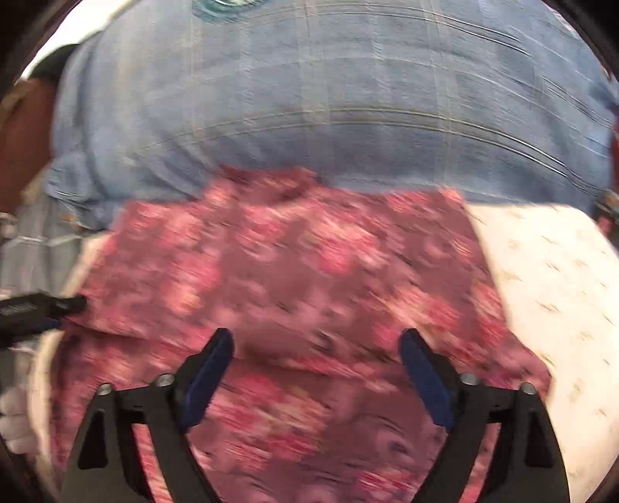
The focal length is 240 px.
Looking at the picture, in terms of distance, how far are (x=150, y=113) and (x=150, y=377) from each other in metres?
0.313

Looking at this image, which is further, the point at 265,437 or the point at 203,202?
the point at 203,202

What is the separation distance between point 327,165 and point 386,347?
20.2 centimetres

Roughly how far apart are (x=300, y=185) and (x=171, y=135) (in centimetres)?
19.0

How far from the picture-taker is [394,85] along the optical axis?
19.1 centimetres

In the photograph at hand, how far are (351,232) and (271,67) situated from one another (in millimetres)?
206

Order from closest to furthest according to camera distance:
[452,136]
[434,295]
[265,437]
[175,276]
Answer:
1. [265,437]
2. [434,295]
3. [175,276]
4. [452,136]

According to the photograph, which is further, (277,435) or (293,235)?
(293,235)

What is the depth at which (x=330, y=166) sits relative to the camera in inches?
9.90

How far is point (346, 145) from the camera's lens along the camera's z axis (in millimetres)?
236

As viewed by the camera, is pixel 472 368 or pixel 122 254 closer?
pixel 472 368

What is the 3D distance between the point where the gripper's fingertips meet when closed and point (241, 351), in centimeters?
4.8

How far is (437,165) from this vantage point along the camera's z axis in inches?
9.15

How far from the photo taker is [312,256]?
17.2 cm

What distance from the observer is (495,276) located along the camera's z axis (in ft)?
0.474

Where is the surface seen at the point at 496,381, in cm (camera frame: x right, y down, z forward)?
(11.3, 7.3, 9.9)

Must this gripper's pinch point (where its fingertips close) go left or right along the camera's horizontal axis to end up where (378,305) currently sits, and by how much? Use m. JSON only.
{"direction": "right", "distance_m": 0.040}

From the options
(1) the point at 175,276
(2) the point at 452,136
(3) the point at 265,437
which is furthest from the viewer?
(2) the point at 452,136

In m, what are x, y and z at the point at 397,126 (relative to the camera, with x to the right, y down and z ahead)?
(0.092, -0.149, 0.216)

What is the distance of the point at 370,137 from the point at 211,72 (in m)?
0.207

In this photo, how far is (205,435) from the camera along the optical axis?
3.97 inches

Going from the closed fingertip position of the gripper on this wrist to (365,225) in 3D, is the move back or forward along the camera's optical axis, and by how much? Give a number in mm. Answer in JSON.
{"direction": "forward", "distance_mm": 58}

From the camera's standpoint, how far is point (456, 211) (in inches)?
7.42

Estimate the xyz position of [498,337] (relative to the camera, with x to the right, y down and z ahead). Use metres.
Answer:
(0.124, 0.050, 0.117)

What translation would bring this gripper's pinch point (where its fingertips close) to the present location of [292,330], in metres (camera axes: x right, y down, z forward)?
(-0.014, 0.004, 0.010)

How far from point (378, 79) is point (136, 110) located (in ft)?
1.044

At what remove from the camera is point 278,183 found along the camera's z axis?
0.237 metres
